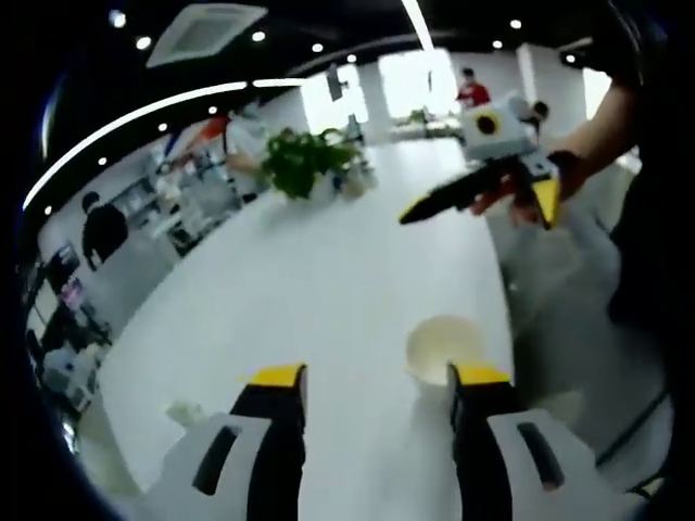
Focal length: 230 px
* **the white paper cup at x=443, y=347 vs the white table at x=326, y=282 nearer:** the white paper cup
* **the potted green plant at x=305, y=161 camera depth:** 0.676 meters
* **camera-to-point x=502, y=173 distance:** 0.229 meters
* **point x=206, y=211 z distance from camera:** 2.007 meters
* **farther one between point x=326, y=226 and point x=289, y=100:** point x=289, y=100
* **the white table at x=326, y=282 ↔ point x=289, y=100 distance:** 5.869 meters
